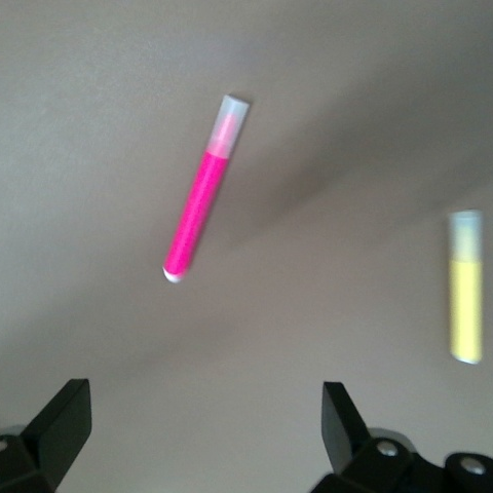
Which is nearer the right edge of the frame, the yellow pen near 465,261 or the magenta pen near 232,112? the yellow pen
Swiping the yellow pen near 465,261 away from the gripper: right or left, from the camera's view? right
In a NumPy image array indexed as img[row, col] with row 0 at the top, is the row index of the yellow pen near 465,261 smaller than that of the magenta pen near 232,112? no
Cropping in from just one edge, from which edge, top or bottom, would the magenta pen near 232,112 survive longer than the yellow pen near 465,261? bottom
